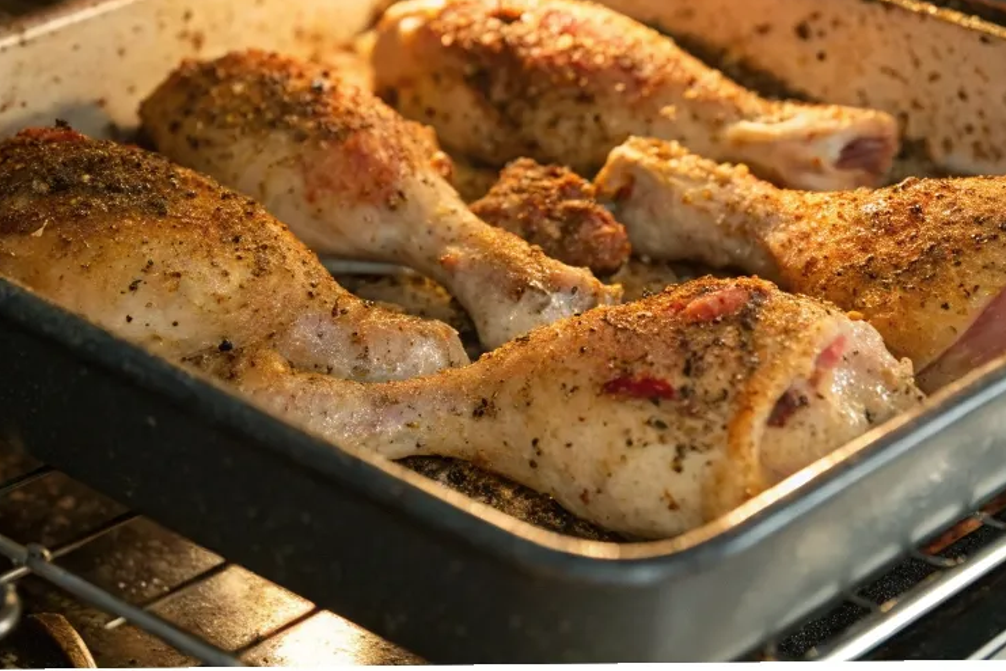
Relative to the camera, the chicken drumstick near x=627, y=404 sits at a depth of 0.470 metres.
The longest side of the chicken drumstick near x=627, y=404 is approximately 0.125 metres.
